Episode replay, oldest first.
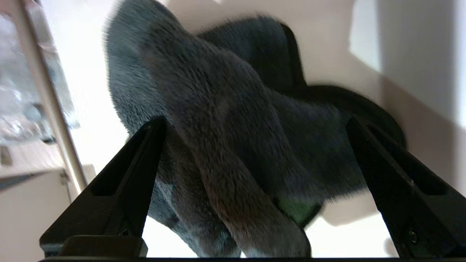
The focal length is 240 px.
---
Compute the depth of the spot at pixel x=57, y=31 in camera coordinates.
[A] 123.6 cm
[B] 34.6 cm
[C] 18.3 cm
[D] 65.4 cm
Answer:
C
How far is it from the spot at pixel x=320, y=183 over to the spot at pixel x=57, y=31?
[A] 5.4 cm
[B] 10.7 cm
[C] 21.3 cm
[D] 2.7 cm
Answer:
C
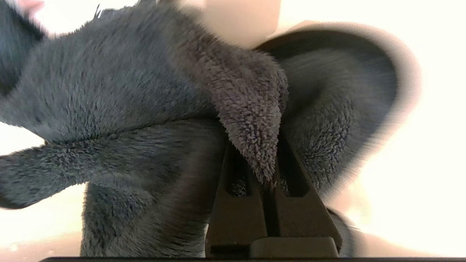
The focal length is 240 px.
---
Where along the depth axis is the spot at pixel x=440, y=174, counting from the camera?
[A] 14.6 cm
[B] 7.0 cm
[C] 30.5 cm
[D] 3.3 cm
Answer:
A
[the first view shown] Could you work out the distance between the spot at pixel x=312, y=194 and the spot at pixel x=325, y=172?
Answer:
1.2 cm
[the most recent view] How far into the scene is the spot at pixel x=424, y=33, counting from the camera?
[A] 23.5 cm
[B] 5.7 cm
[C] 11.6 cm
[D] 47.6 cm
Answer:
C
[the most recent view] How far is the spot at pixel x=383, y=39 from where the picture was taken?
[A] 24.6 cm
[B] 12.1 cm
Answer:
B
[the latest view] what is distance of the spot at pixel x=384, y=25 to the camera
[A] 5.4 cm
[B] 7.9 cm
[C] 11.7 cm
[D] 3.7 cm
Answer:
C
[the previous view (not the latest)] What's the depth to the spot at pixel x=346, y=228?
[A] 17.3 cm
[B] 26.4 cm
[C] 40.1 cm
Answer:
A
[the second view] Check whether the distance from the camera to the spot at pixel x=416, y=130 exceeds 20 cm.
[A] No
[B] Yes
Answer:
A
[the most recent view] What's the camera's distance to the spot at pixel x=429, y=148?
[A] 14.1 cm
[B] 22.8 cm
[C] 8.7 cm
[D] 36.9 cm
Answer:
A
